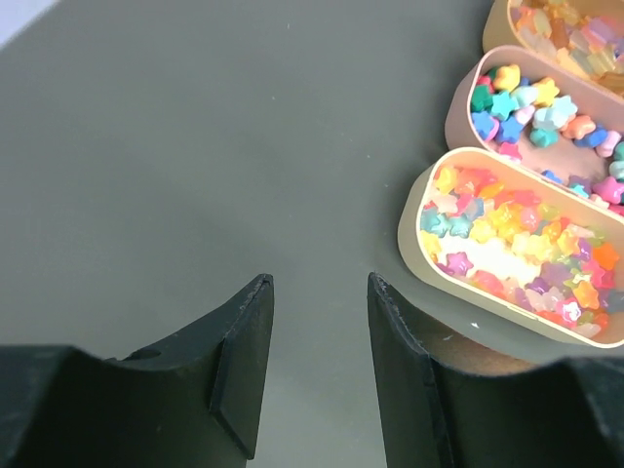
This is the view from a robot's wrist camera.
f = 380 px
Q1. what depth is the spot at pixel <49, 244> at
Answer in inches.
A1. Around 9.8 in.

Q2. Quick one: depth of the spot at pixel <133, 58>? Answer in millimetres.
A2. Around 283 mm.

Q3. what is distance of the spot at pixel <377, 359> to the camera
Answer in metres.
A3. Around 0.122 m.

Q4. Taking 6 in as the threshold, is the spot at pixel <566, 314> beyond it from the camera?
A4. Yes.

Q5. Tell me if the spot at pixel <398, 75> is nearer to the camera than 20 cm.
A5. No.

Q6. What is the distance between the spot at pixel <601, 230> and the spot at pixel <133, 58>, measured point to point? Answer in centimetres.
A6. Around 39.1 cm.

